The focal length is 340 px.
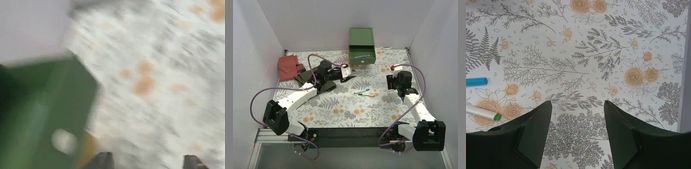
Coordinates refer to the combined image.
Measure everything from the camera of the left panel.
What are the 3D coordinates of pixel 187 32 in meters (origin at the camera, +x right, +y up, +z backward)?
(0.126, 0.087, -0.568)

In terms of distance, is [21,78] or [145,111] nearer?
[21,78]

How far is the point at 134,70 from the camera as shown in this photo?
0.583m

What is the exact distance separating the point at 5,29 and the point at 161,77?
35.4cm

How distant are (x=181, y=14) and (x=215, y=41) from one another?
10.4 cm

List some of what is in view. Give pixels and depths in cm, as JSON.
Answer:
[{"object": "drawer", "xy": [10, 144], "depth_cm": 39.6}]

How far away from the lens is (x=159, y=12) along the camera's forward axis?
63.6 cm

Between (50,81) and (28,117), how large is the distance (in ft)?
0.165

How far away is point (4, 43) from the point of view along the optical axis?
0.713 m

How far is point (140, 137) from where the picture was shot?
49.5cm

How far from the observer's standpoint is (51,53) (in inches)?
29.44

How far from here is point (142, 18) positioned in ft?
2.135

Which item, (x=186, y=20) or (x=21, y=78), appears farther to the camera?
(x=186, y=20)

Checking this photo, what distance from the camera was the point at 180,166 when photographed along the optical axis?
0.433m

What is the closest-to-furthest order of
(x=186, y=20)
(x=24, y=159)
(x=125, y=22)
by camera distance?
(x=24, y=159) → (x=186, y=20) → (x=125, y=22)

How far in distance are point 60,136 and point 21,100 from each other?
0.118m

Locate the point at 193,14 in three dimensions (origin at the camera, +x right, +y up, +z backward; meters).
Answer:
(0.140, 0.121, -0.585)

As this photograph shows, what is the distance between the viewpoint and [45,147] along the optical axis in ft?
1.059
